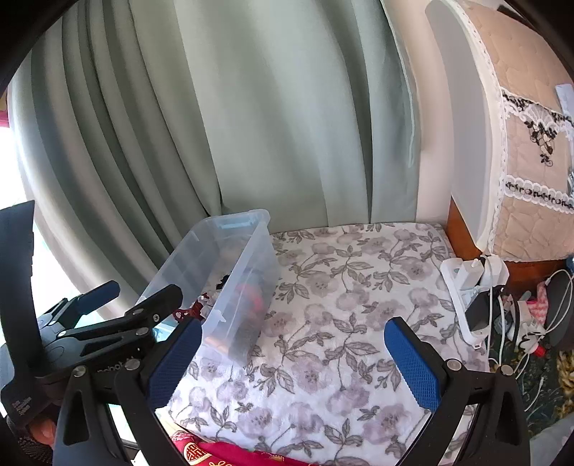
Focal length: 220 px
which farther the spot at pixel (450, 256) or the spot at pixel (371, 76): spot at pixel (450, 256)
the spot at pixel (446, 407) camera depth (meters): 0.042
straight-line distance the spot at pixel (450, 256) to the spot at pixel (194, 220) (meters): 0.672
the spot at pixel (194, 220) depth estimate (meters): 0.584
the spot at pixel (137, 253) vs the spot at pixel (448, 348) depth delta (meters): 0.117
camera depth of the spot at pixel (356, 225) (meters): 0.554
d(the spot at pixel (371, 76), the spot at pixel (137, 253)) (meters): 0.576
